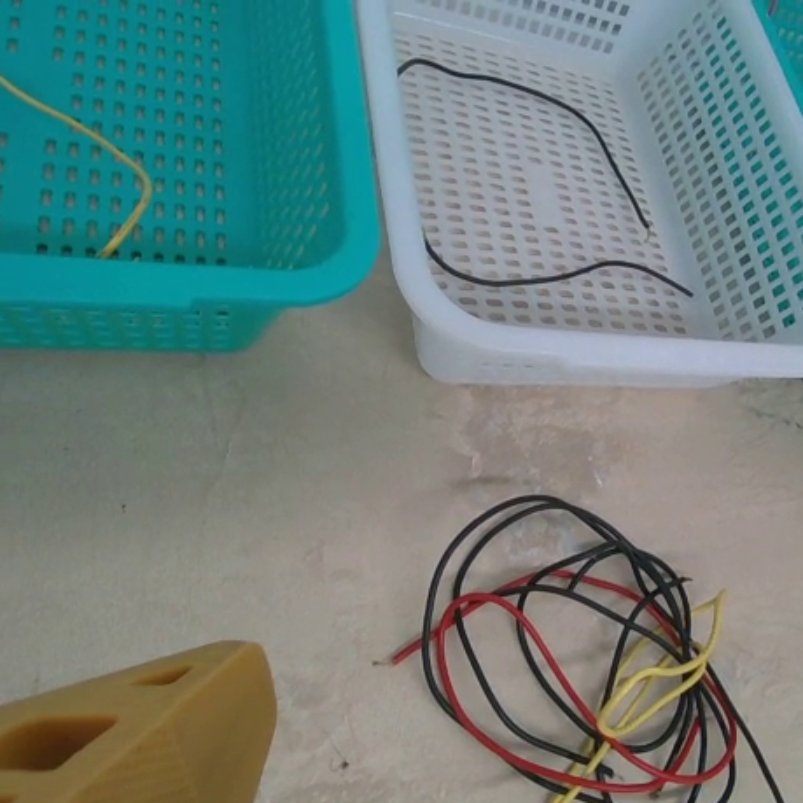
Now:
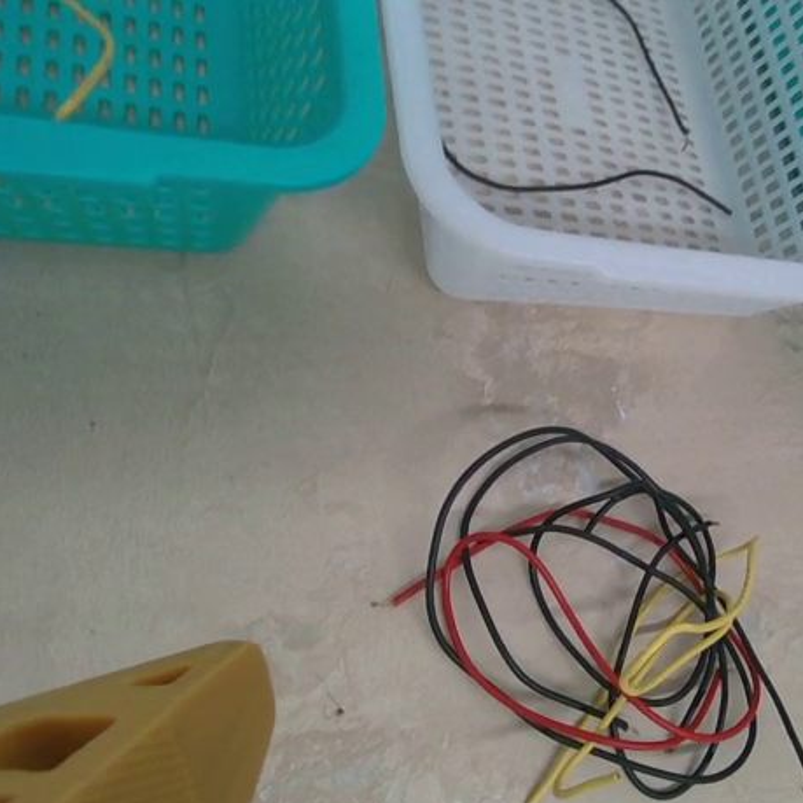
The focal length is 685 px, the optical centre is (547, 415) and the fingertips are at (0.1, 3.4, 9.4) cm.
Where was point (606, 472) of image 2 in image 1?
[585, 535]
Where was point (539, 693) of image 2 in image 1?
[530, 743]
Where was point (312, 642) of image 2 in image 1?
[319, 700]
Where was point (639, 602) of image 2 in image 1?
[619, 655]
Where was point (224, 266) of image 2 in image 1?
[239, 363]
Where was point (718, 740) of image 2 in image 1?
[700, 781]
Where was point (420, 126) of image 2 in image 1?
[409, 241]
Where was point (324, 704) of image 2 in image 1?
[331, 757]
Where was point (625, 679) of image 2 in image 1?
[602, 720]
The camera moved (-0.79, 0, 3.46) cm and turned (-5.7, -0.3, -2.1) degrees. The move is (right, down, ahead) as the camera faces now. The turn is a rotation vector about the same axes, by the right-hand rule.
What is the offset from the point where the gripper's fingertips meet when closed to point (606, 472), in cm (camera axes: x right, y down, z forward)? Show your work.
Match in image 1: (585, 535)
Lens distortion: small
With the camera's turn undone = (585, 535) rotated by (5.7, 0.3, 2.1) degrees = (585, 467)
Parallax in x = 585 - 606 = -21 px
Pixels from centre = 585 - 547 = 38 px
Depth = (focal length × move right - pixels from centre × move ahead) / parallax = (685 × (-0.79) - 38 × 3.46) / (-21) = (-541.15 - 131.48) / (-21) = -672.63 / (-21) = 32.0 cm
Right of the camera = (x - centre x) × depth / focal length = (606 - 547) × 32.0 / 685 = 2.8 cm
Down from the camera = (y - centre y) × depth / focal length = (472 - 415) × 32.0 / 685 = 2.7 cm
Offset = (right, down, depth) - fingertips = (2.8, 2.7, 32.0) - (0.1, 3.4, 9.4) = (2.7, -0.7, 22.6) cm
Would closing now pinch that exact spot? no
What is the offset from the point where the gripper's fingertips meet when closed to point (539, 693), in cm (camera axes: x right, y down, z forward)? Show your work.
Match in image 1: (530, 743)
Lens distortion: small
With the camera's turn undone = (530, 743) rotated by (5.7, 0.3, 2.1) degrees = (524, 662)
Parallax in y = 662 - 693 = -31 px
Pixels from centre = 662 - 415 = 247 px
Depth = (focal length × move down - pixels from centre × move ahead) / parallax = (685 × 0 - 247 × 3.46) / (-31) = (0 - 854.62) / (-31) = -854.62 / (-31) = 27.6 cm
Right of the camera = (x - centre x) × depth / focal length = (539 - 547) × 27.6 / 685 = -0.3 cm
Down from the camera = (y - centre y) × depth / focal length = (693 - 415) × 27.6 / 685 = 11.2 cm
Offset = (right, down, depth) - fingertips = (-0.3, 11.2, 27.6) - (0.1, 3.4, 9.4) = (-0.4, 7.8, 18.2) cm
Would closing now pinch that exact spot? no
